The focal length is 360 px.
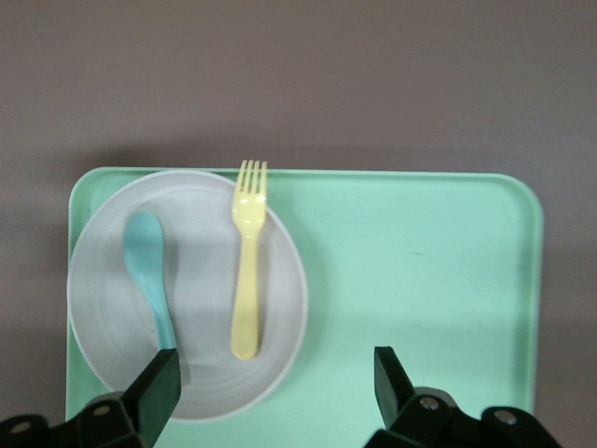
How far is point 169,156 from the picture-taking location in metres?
0.312

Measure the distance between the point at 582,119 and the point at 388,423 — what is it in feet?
0.900

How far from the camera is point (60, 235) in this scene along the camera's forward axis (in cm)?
32.8

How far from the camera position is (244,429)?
0.306 meters

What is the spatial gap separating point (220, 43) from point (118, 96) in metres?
0.103

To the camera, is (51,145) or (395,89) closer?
(395,89)

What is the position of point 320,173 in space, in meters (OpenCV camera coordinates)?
(0.015, -0.041, 0.284)

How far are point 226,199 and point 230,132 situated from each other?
58mm

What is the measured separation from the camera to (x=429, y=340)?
0.930ft

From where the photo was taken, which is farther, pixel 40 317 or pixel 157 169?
pixel 40 317

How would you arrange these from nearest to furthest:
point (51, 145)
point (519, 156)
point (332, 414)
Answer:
1. point (519, 156)
2. point (332, 414)
3. point (51, 145)

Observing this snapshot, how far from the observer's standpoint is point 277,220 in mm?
273

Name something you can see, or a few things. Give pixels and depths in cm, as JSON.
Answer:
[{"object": "fork", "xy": [248, 271], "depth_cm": 29.4}, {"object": "plate", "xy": [201, 280], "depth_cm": 30.6}, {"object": "tray", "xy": [420, 280], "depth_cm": 28.4}]

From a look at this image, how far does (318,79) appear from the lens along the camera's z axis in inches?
11.54

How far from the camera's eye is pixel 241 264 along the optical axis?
29.5 cm

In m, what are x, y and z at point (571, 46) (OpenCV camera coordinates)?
(0.202, -0.134, 0.267)

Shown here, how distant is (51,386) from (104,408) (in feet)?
0.992

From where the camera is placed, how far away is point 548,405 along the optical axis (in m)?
0.275
